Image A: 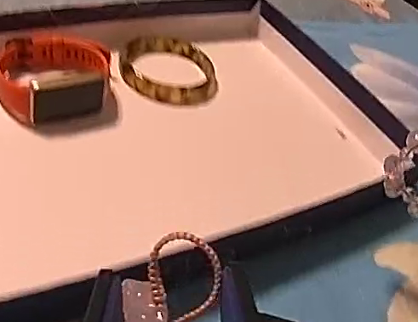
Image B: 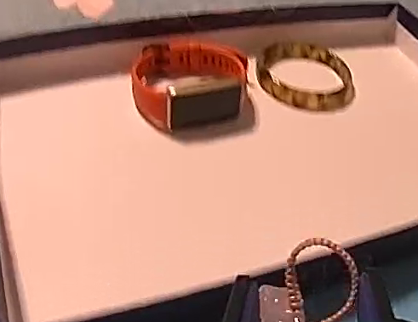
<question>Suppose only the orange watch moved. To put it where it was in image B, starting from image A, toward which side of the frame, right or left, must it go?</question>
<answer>right</answer>
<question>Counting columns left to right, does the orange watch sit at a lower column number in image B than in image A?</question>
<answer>no</answer>
